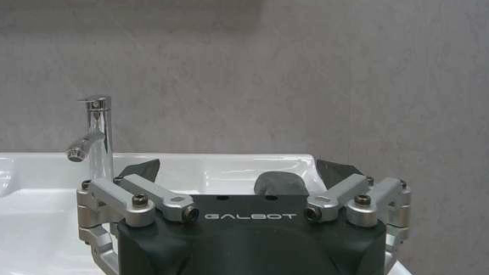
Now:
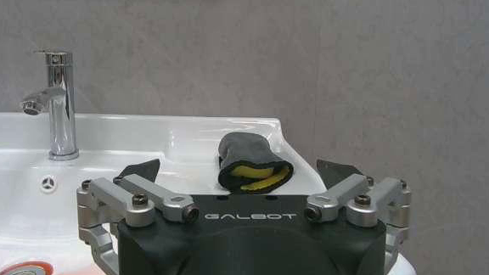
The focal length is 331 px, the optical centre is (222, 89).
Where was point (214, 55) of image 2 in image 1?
[246, 93]
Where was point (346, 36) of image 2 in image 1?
[378, 70]
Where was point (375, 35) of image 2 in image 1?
[407, 68]
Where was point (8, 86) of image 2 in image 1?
[49, 128]
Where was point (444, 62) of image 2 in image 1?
[481, 93]
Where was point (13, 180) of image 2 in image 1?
[56, 223]
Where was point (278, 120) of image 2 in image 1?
[311, 157]
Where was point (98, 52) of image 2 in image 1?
[133, 92]
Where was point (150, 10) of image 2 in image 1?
[183, 51]
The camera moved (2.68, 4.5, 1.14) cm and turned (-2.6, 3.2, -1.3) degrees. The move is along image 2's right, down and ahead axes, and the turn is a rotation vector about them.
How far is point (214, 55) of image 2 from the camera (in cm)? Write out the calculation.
In image 1: (246, 93)
Lens distortion: small
With the camera's turn undone = (246, 93) rotated by (2.6, -3.2, 1.3) degrees = (228, 78)
Shift in y = 78 - 55 = 23 px
Pixels from centre = 78 - 89 = -11 px
Depth = (focal length * move down - pixels from centre * move ahead) / shift = (331 * 4.5 - (-11) * 1.14) / 23 = (1489.5 - (-12.54)) / 23 = 1502.04 / 23 = 65.3 cm
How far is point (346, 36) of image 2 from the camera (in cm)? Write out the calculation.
In image 1: (378, 70)
Lens distortion: small
With the camera's turn undone = (378, 70) rotated by (2.6, -3.2, 1.3) degrees = (357, 59)
Shift in y = 59 - 36 = 23 px
Pixels from centre = 59 - 89 = -30 px
Depth = (focal length * move down - pixels from centre * move ahead) / shift = (331 * 4.5 - (-30) * 1.14) / 23 = (1489.5 - (-34.2)) / 23 = 1523.7 / 23 = 66.2 cm
